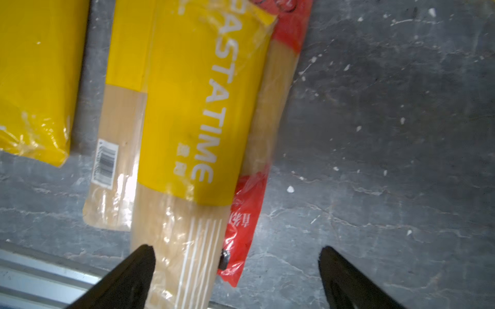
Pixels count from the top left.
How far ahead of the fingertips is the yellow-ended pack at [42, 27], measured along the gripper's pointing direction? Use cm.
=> 10.7 cm
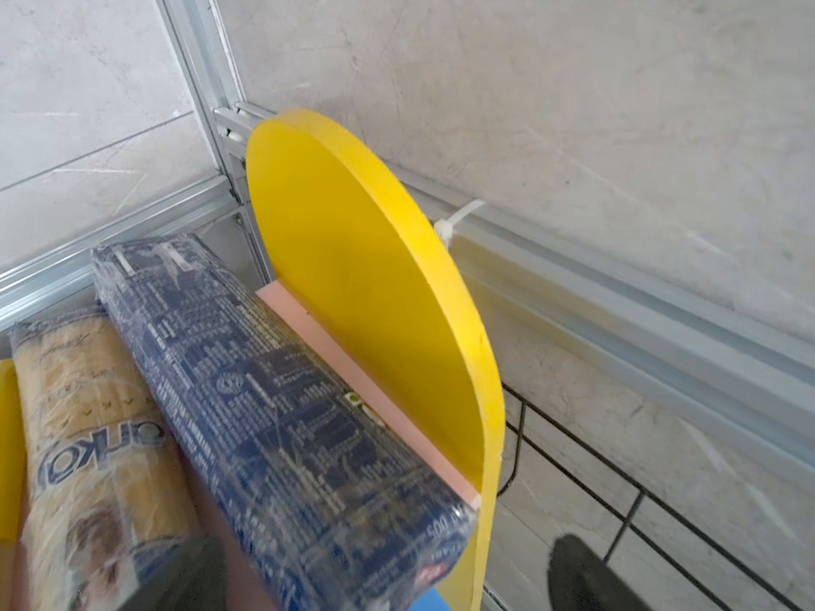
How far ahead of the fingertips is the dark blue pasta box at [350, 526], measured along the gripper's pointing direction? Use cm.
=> 3.9 cm
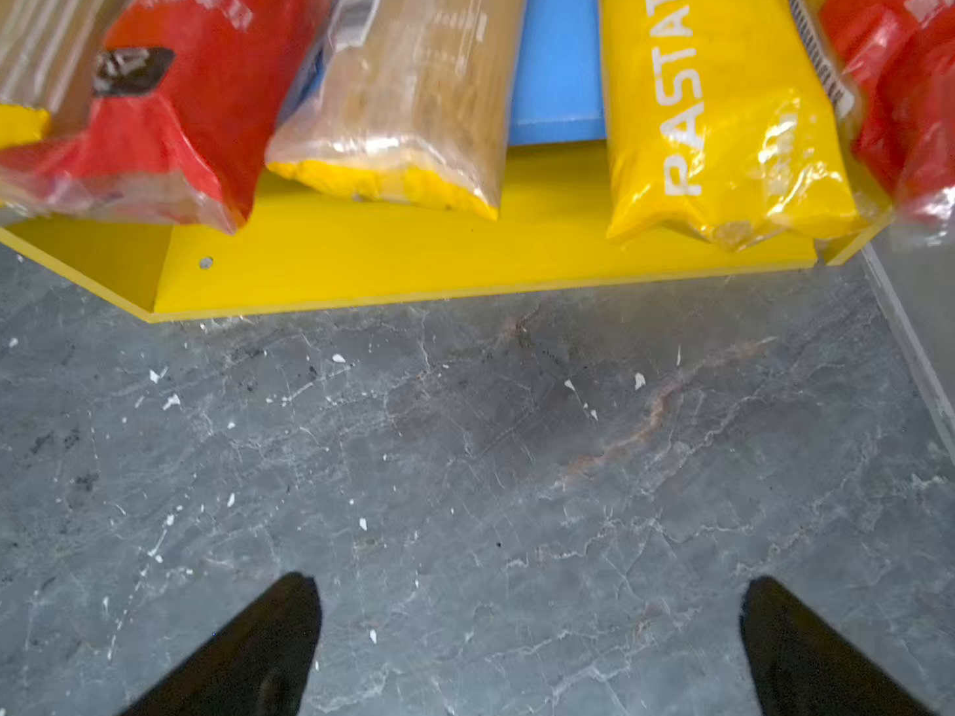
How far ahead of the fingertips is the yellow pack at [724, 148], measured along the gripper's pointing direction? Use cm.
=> 9.9 cm
